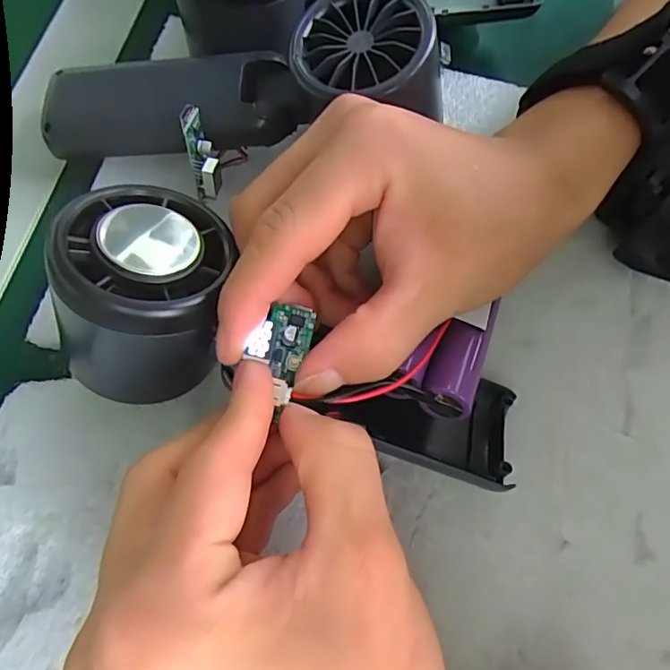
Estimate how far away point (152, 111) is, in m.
0.217
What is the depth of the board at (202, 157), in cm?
20.4
